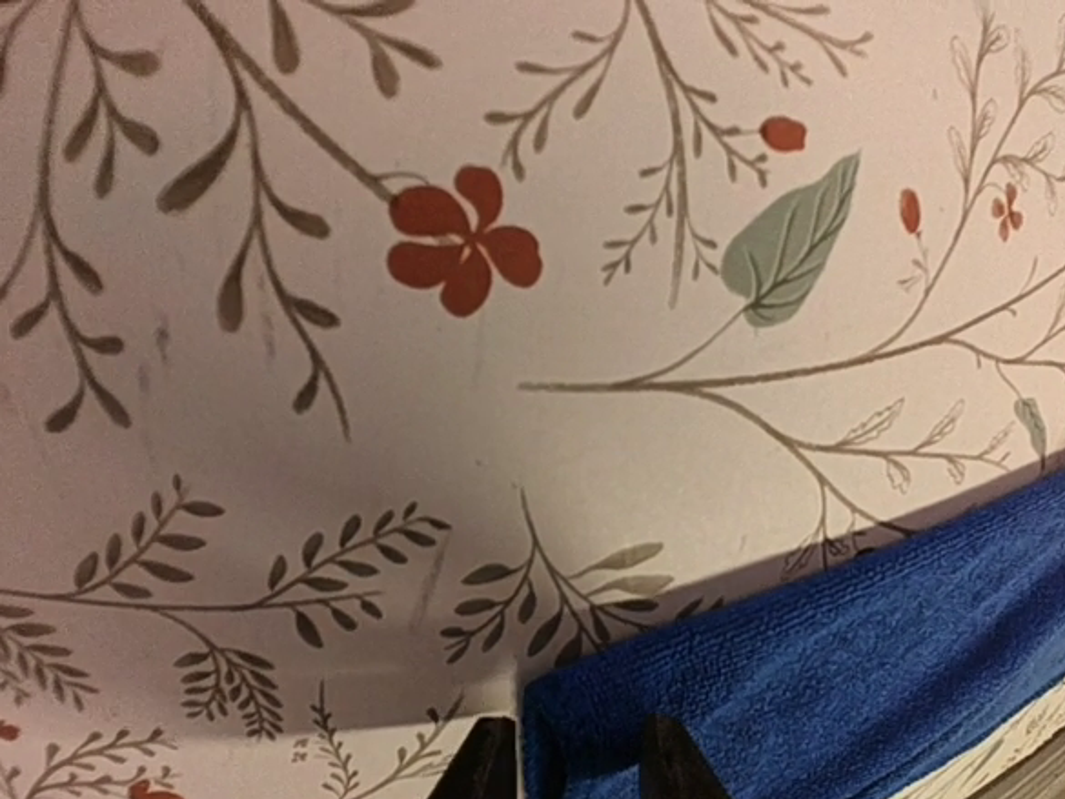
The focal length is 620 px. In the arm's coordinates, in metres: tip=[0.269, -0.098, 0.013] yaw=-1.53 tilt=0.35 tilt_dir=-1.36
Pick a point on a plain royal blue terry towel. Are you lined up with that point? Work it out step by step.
Plain royal blue terry towel: pixel (827, 690)
Spot straight below the gripper: (562, 706)
Offset right in the picture ≈ 0.064 m
Offset up in the picture ≈ -0.023 m, ignoring height (the point only appears above the landing spot because of the viewpoint)
Picture right, in the arm's axes = (cos(yaw), sin(yaw)) = (cos(-1.53), sin(-1.53)) = (0.041, -0.999)
Picture up, in the arm's axes = (-sin(yaw), cos(yaw)) = (0.999, 0.041)
Move = offset right × picture right + offset up × picture up = 0.064 × (0.041, -0.999) + (-0.023) × (0.999, 0.041) = (-0.020, -0.065) m
Target = tip + move = (0.269, -0.098) + (-0.020, -0.065) = (0.249, -0.163) m
Distance to move = √((-0.020)² + (-0.065)²) = 0.068 m
Lined up (within 0.02 m)? 0.068 ≥ 0.02, so no
